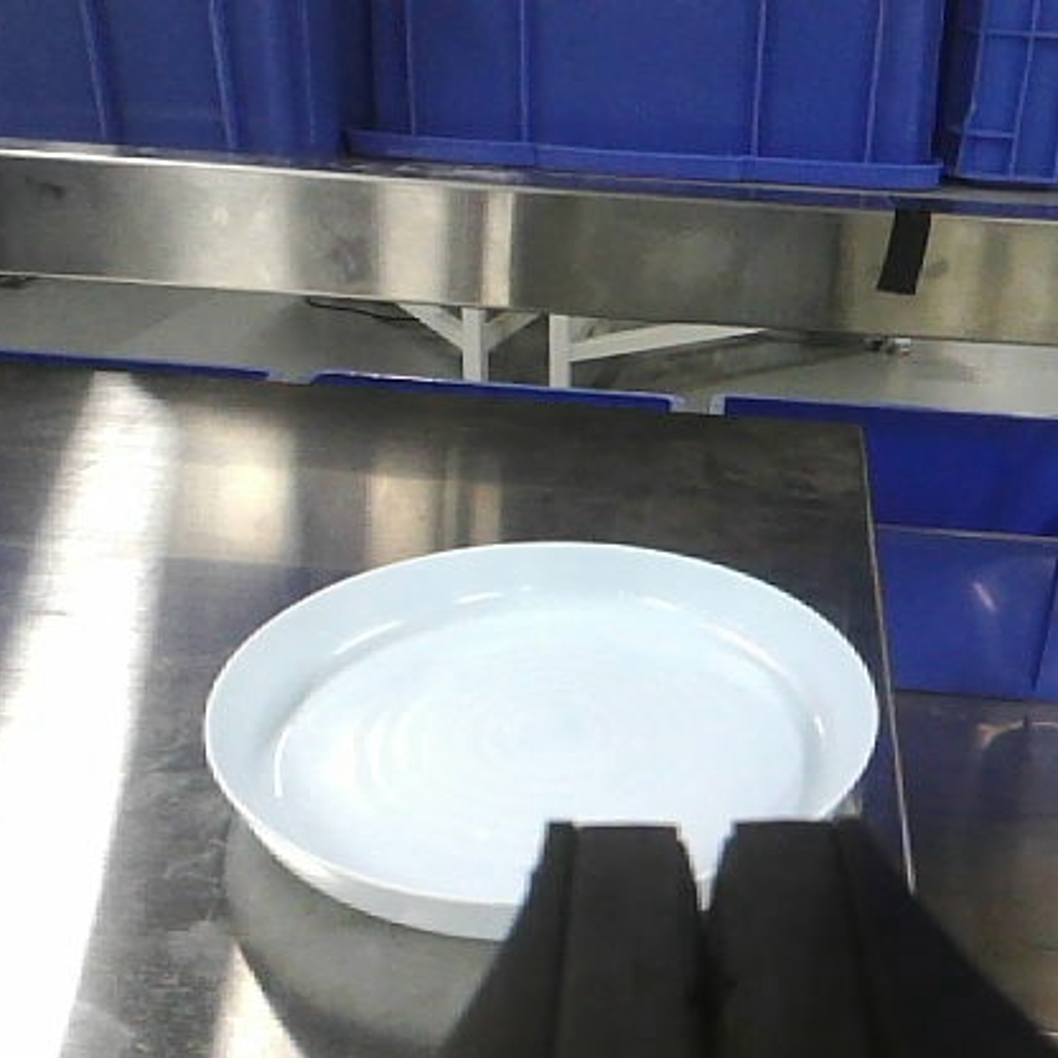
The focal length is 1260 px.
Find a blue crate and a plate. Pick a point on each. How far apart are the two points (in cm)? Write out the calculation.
Blue crate: pixel (1044, 100), depth ≈ 73.5 cm
Plate: pixel (456, 700), depth ≈ 37.6 cm
Offset across the image ≈ 41.5 cm
Depth offset = 73.5 - 37.6 = 35.9 cm
Total distance = √(offset across the image² + depth offset²) = √(41.5² + 35.9²) = 54.9 cm
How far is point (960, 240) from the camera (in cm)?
57.5
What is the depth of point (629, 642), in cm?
40.6
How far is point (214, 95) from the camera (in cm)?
65.9
